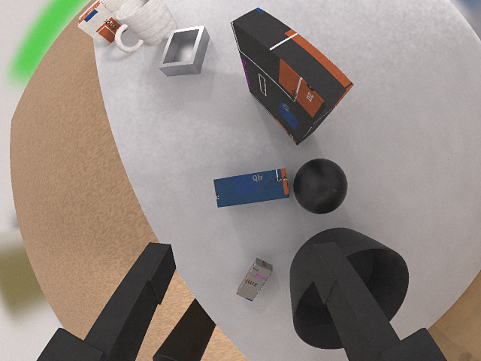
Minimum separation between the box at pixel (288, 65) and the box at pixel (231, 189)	1.3 inches
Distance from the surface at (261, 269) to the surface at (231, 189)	3.9 inches
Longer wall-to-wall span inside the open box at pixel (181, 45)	2.4 inches
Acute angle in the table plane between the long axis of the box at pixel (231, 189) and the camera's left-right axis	9°
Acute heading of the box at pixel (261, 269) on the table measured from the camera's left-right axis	63°
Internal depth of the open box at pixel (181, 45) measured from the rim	0.8 inches
